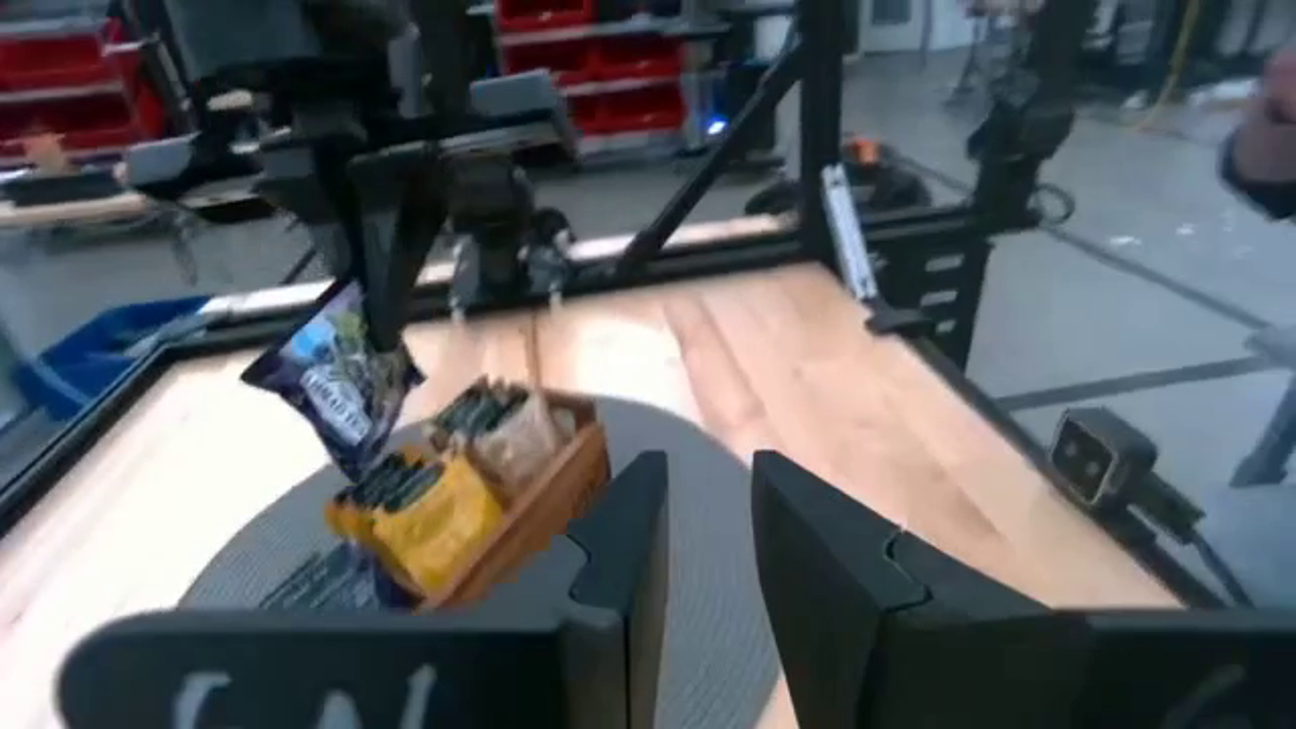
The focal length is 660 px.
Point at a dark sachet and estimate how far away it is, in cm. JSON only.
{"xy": [345, 383], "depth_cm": 24.7}
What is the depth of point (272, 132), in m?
0.263
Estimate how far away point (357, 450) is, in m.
0.245
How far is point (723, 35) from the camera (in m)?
3.703
